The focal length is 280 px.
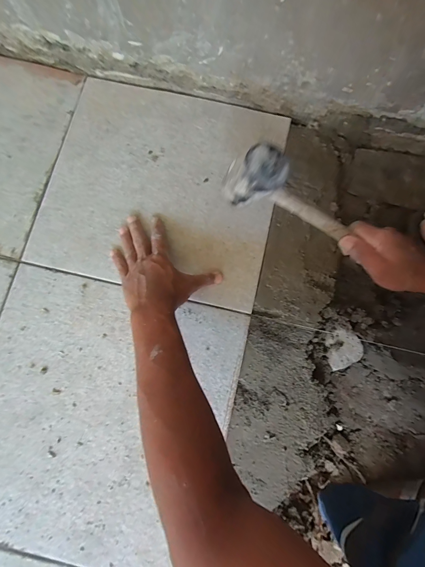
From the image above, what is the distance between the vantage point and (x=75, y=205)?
495mm

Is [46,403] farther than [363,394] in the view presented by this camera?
No

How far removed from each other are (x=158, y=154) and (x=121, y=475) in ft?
1.737

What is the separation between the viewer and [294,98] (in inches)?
19.21

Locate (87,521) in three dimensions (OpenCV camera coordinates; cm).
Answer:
(-18.1, 34.4, 40.8)

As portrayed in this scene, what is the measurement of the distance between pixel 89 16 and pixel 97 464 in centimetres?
68.9

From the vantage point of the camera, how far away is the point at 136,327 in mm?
346

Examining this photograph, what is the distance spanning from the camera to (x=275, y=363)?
45.6cm

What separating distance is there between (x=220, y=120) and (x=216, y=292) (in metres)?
0.325

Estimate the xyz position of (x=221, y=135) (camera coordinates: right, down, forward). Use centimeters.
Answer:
(1.7, -27.1, 51.8)

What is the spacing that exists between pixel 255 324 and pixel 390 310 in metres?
0.251

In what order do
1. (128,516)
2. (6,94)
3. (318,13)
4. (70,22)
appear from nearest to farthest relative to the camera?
1. (318,13)
2. (128,516)
3. (70,22)
4. (6,94)

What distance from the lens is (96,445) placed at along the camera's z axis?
42.6 centimetres

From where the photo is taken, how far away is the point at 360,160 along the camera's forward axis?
0.540m

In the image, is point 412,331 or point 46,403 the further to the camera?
point 412,331

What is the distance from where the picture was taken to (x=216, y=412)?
1.428 feet

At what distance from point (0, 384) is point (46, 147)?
415 millimetres

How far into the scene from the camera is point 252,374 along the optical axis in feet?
1.479

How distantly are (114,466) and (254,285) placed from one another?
34.9 cm

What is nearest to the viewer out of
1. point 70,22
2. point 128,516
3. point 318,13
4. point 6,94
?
point 318,13

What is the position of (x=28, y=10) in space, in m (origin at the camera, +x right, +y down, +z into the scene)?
(-0.298, -0.441, 0.455)

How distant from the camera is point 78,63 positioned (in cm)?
53.4
